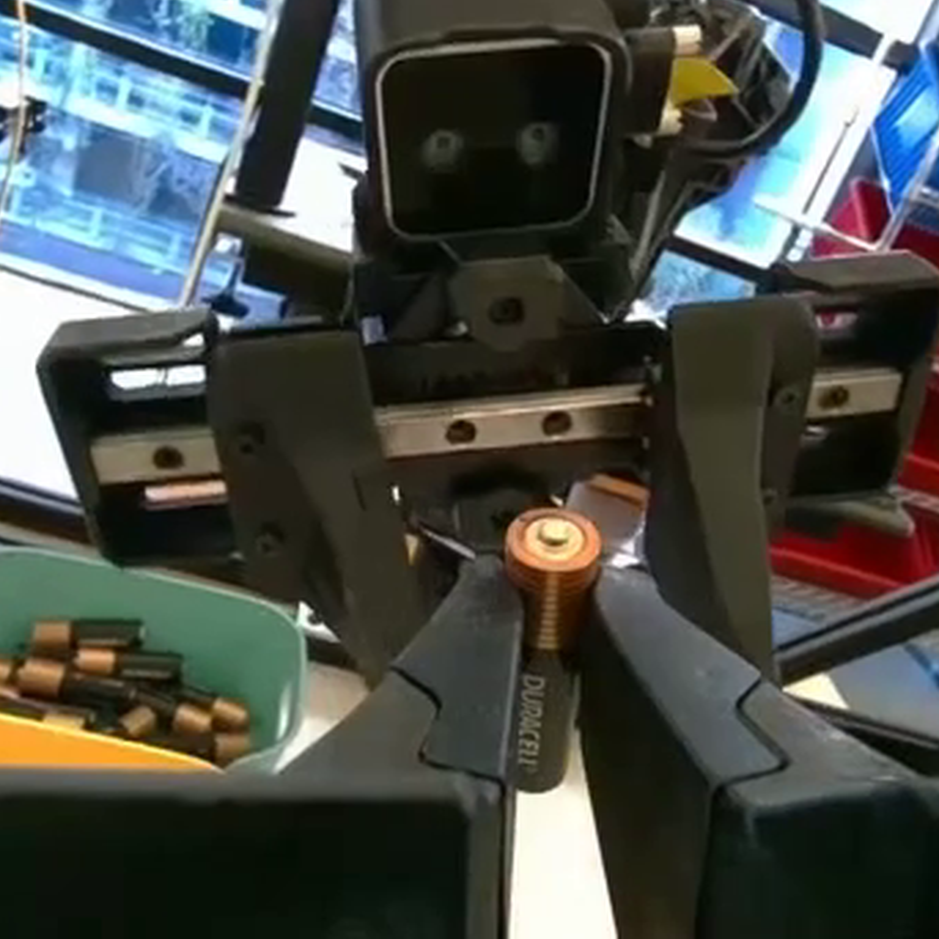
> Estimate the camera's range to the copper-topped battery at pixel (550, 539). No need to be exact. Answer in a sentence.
Relative to the camera, the copper-topped battery at pixel (550, 539) sits at a depth of 10 centimetres.
